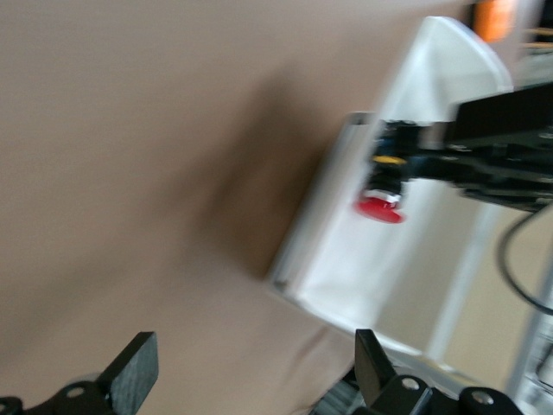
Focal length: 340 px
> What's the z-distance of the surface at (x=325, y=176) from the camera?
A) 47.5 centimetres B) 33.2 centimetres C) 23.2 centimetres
A
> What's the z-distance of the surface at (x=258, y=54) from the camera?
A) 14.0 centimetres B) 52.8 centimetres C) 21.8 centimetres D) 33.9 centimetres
D
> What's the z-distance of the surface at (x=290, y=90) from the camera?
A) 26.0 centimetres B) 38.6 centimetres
B
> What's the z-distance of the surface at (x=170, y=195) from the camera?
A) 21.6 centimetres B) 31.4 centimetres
B
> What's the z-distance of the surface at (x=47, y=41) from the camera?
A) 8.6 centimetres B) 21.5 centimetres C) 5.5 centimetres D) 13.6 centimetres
B
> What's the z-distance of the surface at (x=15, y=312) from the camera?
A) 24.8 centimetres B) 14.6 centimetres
A
